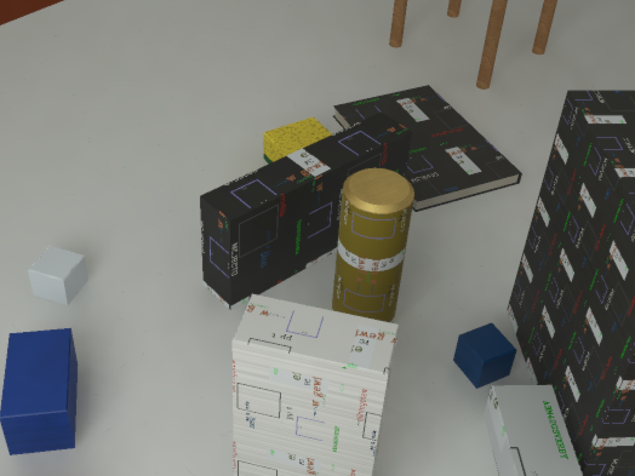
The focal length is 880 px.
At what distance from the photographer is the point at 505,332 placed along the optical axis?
2.389ft

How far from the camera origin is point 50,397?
59.8cm

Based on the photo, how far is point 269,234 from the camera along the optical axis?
2.321 feet

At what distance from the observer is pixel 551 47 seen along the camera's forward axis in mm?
1102

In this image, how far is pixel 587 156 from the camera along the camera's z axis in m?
0.575

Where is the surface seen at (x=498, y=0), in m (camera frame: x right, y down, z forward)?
(0.196, -0.256, 0.944)

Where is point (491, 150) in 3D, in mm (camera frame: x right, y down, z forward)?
(178, -89, 900)

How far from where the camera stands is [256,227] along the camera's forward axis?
0.690 meters

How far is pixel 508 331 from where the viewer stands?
2.393ft

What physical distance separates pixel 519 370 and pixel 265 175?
0.254 m

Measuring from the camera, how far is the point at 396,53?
106.9cm

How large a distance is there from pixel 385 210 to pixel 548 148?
36.8cm

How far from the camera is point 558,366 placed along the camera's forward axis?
0.635 meters

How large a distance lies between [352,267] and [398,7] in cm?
48.4

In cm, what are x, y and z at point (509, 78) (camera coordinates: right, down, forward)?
(22.8, -19.0, 104.0)
